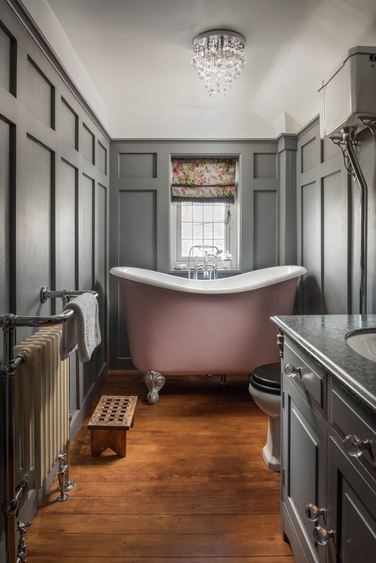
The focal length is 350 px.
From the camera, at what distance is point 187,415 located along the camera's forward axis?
233 cm

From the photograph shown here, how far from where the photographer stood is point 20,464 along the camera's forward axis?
3.98 ft

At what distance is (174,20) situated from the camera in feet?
6.17

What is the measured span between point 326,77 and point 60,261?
1705mm

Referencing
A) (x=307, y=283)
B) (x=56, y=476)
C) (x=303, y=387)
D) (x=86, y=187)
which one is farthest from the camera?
(x=307, y=283)

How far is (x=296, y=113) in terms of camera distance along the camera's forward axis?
2840 millimetres

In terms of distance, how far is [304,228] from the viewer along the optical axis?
9.61 feet

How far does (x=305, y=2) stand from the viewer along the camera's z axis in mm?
1723

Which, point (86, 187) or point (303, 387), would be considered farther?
point (86, 187)

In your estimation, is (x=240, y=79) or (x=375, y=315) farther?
(x=240, y=79)

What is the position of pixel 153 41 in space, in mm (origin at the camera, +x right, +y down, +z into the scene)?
(-205, -1432, 2076)

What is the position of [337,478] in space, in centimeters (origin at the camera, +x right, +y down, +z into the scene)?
(34, 45, 79)

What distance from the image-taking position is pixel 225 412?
2.37 meters

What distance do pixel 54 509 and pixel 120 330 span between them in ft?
5.92

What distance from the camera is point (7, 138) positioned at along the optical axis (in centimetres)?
127

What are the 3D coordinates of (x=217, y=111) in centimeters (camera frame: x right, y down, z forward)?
(27, -151, 310)

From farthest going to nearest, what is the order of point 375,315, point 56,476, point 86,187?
point 86,187 → point 56,476 → point 375,315

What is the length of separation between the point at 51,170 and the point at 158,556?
1.70m

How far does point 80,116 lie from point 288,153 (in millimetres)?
1787

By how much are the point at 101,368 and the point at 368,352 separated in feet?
7.21

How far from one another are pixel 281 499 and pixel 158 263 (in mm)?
2212

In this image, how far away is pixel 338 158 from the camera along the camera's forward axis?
2271 millimetres
